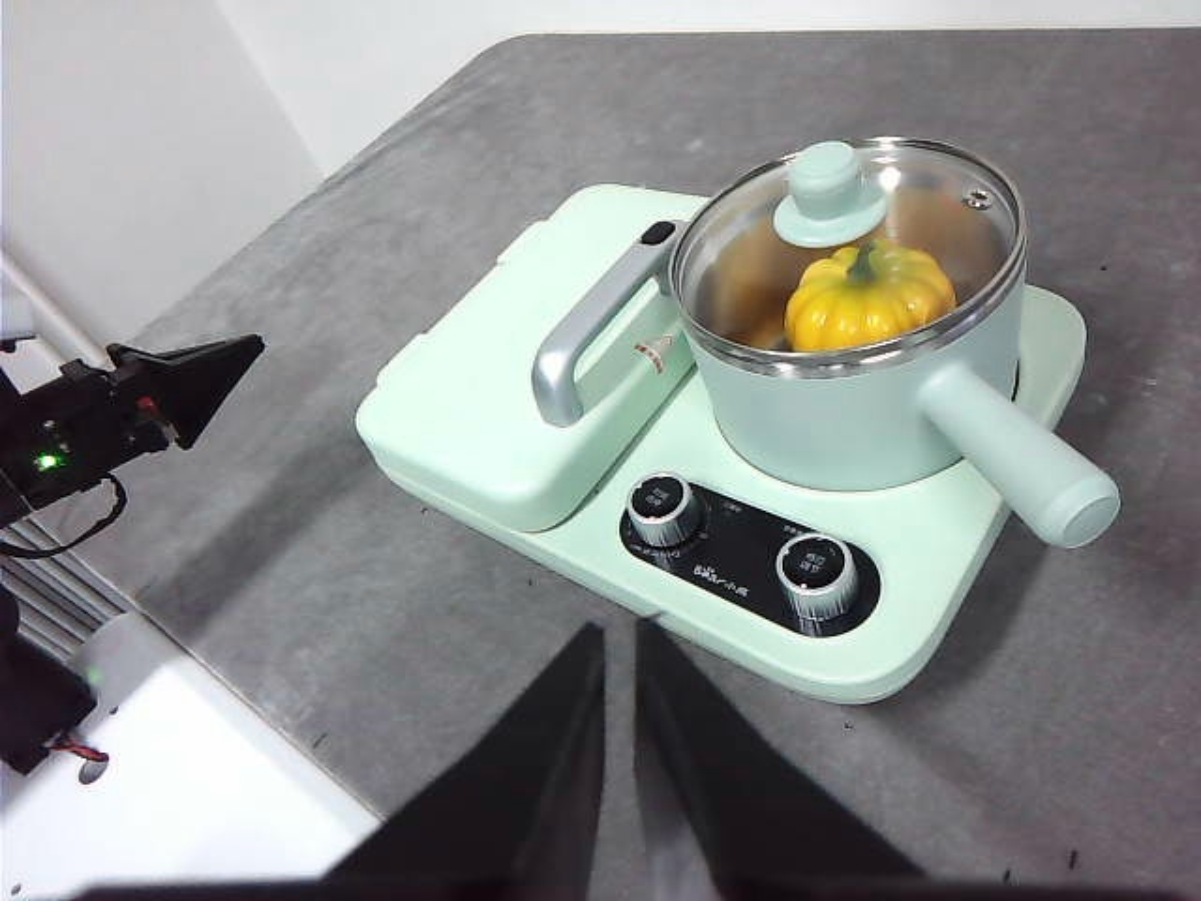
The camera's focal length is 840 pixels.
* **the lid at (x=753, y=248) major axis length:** 15.3 cm
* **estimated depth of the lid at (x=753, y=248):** 43.8 cm
